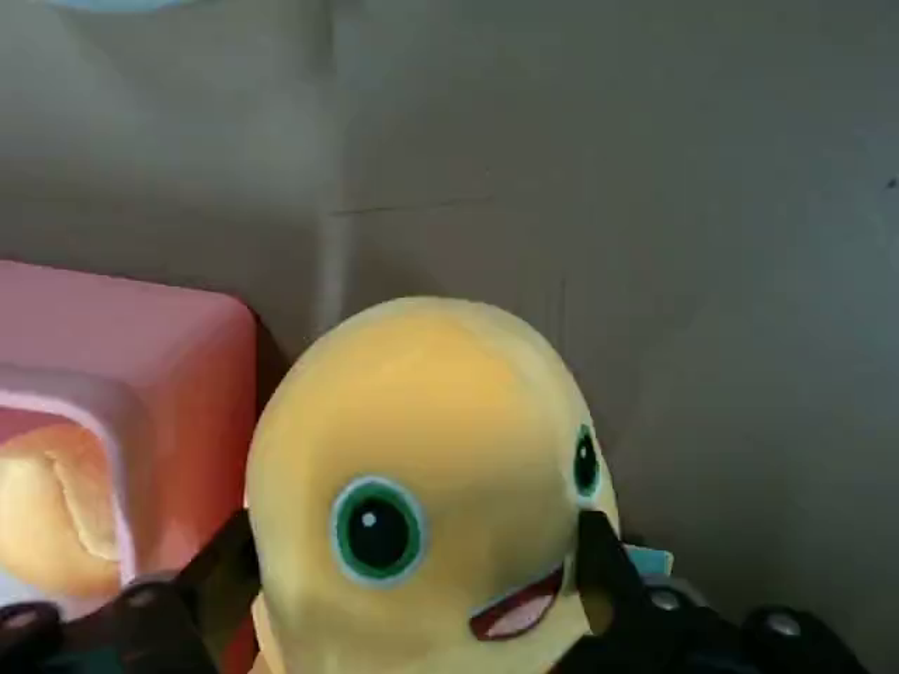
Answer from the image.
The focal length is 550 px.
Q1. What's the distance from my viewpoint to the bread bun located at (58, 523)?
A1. 199mm.

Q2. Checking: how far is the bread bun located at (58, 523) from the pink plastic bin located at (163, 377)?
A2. 108mm.

